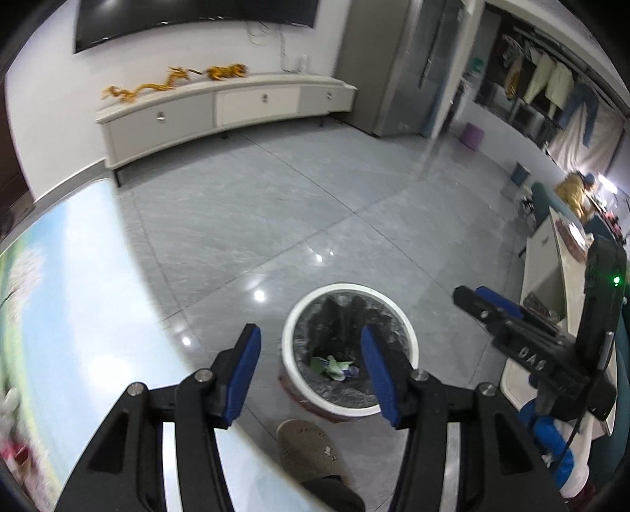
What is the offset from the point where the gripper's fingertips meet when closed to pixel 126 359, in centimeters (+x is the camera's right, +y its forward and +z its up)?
(-14.6, 0.9, -3.9)

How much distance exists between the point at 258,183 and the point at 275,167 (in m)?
0.180

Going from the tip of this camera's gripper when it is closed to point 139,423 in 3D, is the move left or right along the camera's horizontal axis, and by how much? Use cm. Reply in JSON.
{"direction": "left", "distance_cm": 5.4}

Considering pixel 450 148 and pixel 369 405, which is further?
pixel 450 148

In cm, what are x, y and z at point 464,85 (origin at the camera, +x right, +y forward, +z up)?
(206.7, 209.9, 244.7)

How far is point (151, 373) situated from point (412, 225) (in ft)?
3.785

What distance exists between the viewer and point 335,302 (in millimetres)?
449

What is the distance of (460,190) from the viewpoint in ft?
5.034

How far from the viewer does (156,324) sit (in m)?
0.164

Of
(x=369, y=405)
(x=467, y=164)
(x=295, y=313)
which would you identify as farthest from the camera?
(x=467, y=164)

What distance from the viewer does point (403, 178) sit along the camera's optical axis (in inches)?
54.86

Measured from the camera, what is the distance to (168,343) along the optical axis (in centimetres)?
15.8

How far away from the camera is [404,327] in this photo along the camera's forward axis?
43.4 cm

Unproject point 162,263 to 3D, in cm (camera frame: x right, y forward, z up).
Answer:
(-51.4, 71.7, 0.9)

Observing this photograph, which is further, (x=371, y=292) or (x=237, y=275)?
(x=237, y=275)

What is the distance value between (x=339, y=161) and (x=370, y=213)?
48.7 cm

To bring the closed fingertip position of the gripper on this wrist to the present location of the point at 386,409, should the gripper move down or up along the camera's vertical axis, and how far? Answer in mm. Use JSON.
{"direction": "down", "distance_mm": 17}

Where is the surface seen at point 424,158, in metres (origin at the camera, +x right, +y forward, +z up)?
(0.963, 1.763, 0.919)

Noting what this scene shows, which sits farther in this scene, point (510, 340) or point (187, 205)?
point (187, 205)

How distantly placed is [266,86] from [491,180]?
2421mm

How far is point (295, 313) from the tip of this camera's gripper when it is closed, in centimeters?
28.6

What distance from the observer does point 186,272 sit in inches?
28.18

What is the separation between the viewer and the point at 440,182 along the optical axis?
59.49 inches

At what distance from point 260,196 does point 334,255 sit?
42.5 cm

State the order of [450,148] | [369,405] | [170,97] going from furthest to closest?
[450,148]
[170,97]
[369,405]

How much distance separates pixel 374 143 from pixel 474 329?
1520 mm

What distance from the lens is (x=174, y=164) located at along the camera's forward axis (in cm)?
108.5
